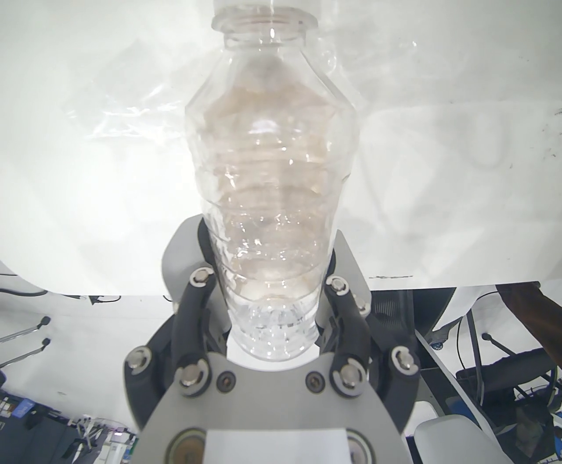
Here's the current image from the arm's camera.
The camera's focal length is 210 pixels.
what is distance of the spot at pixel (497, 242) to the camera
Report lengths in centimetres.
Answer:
15.1
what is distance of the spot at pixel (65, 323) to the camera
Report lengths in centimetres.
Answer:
133.3
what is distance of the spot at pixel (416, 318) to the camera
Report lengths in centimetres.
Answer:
72.5
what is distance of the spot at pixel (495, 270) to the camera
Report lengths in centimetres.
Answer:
16.8
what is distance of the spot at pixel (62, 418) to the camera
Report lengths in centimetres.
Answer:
242.7
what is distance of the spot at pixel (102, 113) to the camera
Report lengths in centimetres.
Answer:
10.0
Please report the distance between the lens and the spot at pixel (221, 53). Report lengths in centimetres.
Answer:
8.5
